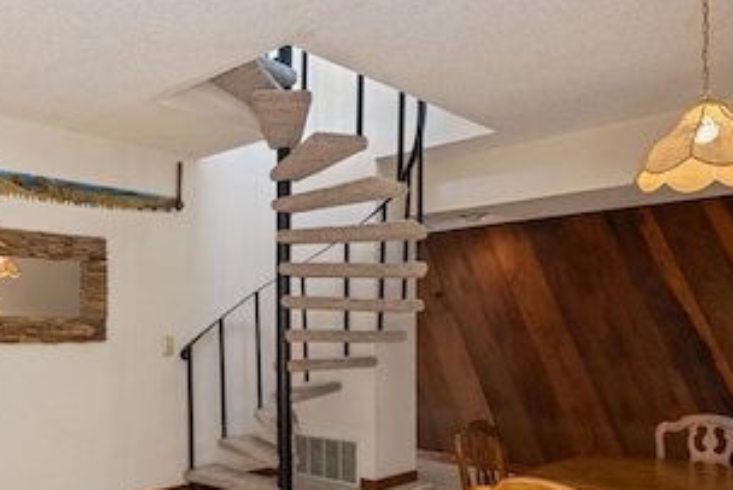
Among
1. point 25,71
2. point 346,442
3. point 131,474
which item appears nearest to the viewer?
point 25,71

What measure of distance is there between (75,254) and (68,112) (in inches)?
32.2

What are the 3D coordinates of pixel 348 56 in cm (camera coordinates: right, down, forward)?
(-11, -81, 314)

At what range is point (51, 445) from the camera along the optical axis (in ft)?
11.6

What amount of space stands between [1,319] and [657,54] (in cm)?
343

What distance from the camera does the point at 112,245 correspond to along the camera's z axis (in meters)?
4.02

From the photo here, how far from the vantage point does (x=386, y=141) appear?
4.95 m

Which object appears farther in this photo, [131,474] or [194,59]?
[131,474]

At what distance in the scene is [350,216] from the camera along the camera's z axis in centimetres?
512

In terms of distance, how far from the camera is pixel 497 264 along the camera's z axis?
20.1ft

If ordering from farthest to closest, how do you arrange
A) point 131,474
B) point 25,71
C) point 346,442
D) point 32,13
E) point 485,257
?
point 485,257
point 346,442
point 131,474
point 25,71
point 32,13

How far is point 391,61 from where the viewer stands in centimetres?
323

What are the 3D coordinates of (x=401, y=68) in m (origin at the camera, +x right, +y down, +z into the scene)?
(0.12, -0.79, 3.33)

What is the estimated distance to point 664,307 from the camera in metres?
5.45

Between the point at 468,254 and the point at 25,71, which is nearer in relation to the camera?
the point at 25,71

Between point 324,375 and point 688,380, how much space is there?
2.68 m

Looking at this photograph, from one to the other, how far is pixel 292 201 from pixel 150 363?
4.63 ft

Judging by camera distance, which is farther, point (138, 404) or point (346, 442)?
point (346, 442)

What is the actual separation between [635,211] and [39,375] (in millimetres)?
4325

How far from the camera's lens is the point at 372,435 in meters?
4.82

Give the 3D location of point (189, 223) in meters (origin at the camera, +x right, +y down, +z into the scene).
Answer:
(-1.24, -0.15, 4.56)

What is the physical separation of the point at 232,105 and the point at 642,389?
390 cm

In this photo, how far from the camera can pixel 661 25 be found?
10.1 feet
